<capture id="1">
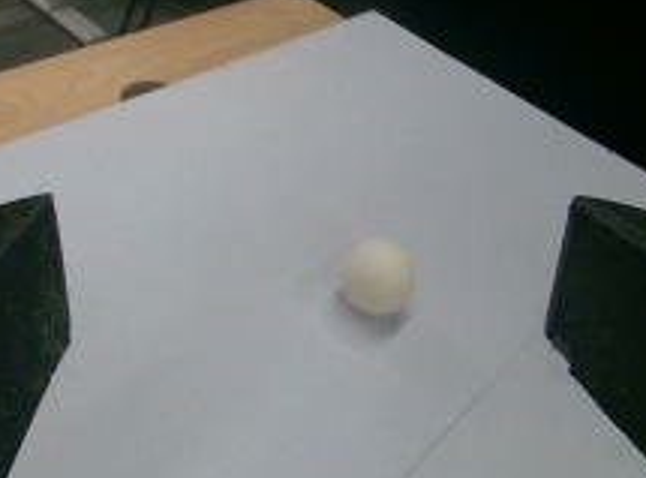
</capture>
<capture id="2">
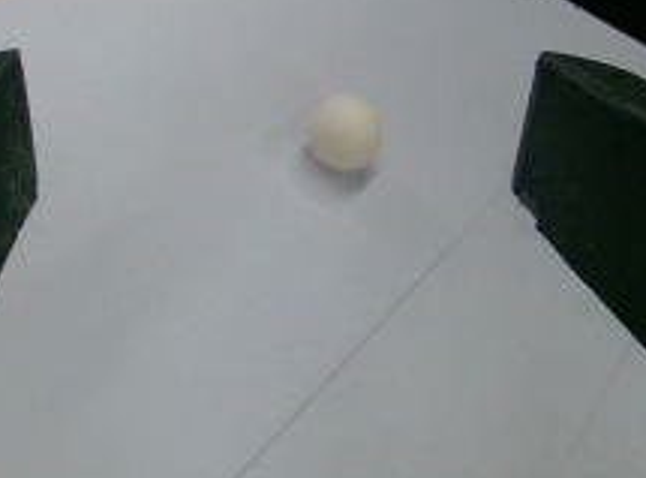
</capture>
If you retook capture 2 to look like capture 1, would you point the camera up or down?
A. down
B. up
B

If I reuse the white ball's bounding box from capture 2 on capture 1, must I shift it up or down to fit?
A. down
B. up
A

